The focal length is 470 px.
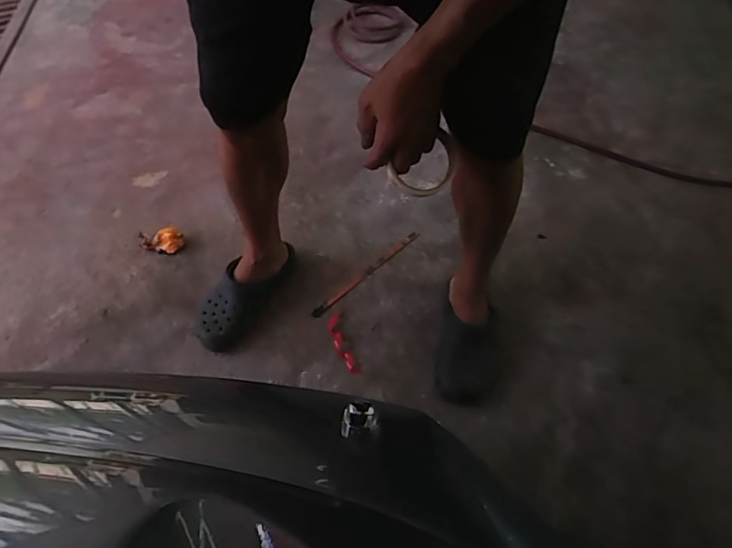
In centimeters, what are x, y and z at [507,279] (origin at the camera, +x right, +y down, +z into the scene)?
(33.0, 1.4, 109.4)

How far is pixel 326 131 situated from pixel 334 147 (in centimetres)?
7.9

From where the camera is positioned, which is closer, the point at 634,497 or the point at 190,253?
the point at 634,497

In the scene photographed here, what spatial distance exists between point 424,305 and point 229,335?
0.401 meters

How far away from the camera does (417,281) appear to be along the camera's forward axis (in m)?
1.029

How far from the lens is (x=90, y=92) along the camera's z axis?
1.422 m

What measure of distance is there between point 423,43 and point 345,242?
0.608 meters

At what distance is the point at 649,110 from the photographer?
1.496 m

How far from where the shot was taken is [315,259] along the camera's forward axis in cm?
104.7

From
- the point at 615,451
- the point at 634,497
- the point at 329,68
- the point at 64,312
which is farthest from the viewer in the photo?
the point at 329,68

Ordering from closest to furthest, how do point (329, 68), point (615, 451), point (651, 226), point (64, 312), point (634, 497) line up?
point (634, 497) → point (615, 451) → point (64, 312) → point (651, 226) → point (329, 68)

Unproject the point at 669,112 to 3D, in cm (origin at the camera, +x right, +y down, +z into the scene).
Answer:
(97.9, -52.2, 151.2)

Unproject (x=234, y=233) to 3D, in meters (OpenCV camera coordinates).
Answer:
(-0.312, -0.097, 1.112)

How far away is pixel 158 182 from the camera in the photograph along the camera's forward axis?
119.3 centimetres

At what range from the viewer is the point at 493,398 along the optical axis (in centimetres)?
91.4

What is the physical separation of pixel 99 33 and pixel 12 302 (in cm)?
109.1

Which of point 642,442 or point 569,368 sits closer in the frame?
point 642,442

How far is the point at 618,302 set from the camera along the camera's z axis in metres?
1.203

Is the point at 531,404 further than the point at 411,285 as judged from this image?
No

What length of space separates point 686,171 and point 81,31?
6.566 ft

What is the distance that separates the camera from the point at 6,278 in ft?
3.417

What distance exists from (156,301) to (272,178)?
0.444m

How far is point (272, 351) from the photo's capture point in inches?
37.21
